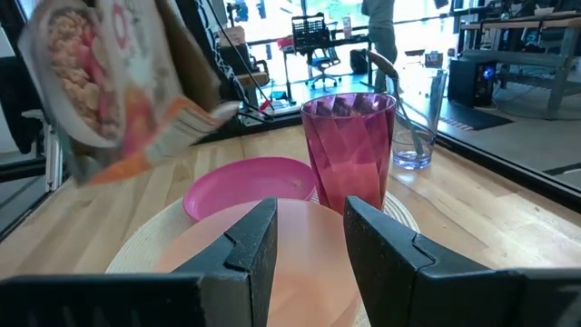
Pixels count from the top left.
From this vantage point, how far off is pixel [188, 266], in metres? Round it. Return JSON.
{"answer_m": 0.06}
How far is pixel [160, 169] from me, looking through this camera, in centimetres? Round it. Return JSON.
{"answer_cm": 61}
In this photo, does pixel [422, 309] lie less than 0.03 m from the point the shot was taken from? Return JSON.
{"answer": false}
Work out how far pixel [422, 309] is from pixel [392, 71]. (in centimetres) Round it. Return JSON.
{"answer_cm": 42}
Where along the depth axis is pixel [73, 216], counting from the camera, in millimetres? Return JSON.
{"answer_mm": 477}
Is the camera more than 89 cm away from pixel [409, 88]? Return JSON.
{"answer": false}
